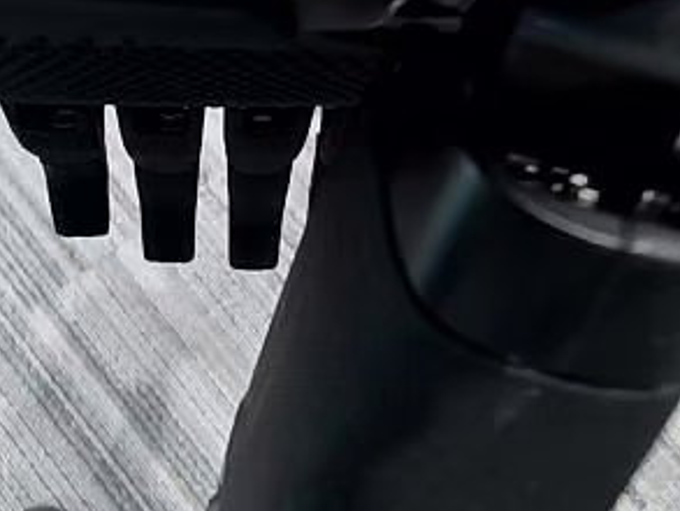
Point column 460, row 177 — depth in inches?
Approximately 2.2 in.
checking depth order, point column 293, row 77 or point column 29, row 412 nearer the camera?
It's point column 293, row 77.
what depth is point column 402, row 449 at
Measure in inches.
Looks like 2.5 in.
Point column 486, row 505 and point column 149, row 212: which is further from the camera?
Looks like point column 149, row 212.
